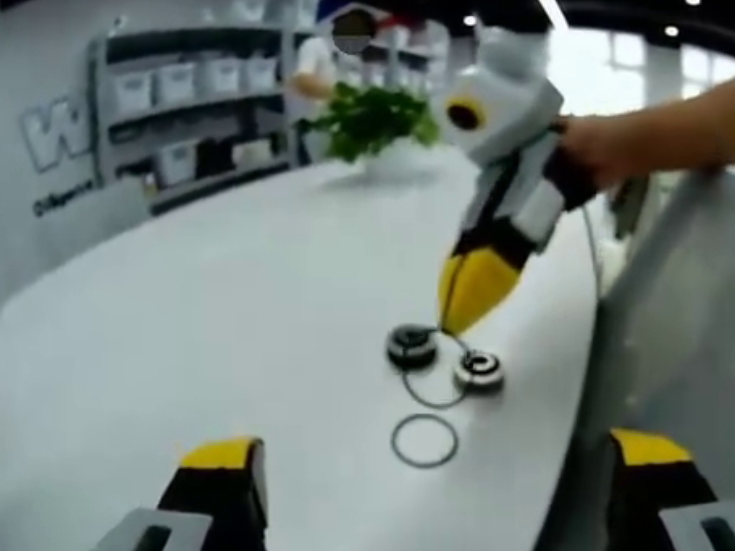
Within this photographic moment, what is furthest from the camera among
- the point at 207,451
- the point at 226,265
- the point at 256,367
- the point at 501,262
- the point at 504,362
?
the point at 226,265

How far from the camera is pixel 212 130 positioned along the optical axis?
2.44m

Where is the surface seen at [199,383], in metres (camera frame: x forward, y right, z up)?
(0.282, -0.160, -0.098)

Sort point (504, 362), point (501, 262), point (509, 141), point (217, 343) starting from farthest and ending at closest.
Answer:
point (217, 343) > point (504, 362) > point (509, 141) > point (501, 262)

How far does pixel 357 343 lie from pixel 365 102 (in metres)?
0.75

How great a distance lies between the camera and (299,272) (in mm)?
471

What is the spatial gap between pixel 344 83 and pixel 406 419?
0.91 metres

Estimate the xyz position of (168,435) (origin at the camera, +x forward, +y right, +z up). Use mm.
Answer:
(226, -170, -127)

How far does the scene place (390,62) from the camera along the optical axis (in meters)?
3.13

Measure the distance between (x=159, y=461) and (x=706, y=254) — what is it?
46.7cm

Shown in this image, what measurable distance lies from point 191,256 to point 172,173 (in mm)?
1917

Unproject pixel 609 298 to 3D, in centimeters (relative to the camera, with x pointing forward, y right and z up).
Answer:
(31.4, 26.9, -2.5)

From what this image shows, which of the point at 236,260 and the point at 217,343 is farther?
the point at 236,260

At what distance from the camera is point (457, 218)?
61.0 centimetres

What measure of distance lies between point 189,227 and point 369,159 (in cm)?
52.5

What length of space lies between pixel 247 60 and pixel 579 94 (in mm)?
4227

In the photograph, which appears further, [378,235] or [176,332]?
[378,235]

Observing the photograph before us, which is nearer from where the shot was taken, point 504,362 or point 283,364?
point 504,362

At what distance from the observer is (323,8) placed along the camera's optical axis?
280.6 cm

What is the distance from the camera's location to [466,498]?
0.540ft

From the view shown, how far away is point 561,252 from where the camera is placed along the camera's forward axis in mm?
439

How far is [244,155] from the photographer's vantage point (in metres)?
2.44

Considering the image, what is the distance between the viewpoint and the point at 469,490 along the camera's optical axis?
169 mm
